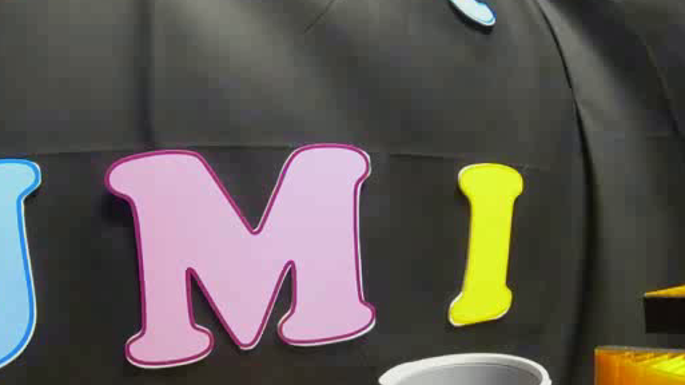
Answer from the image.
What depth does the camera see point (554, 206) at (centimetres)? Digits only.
85.4
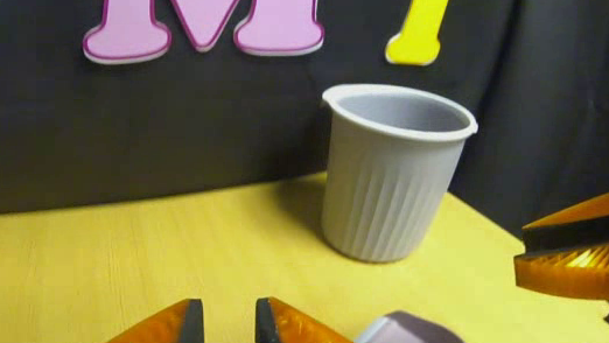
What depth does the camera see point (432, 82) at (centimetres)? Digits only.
73.9
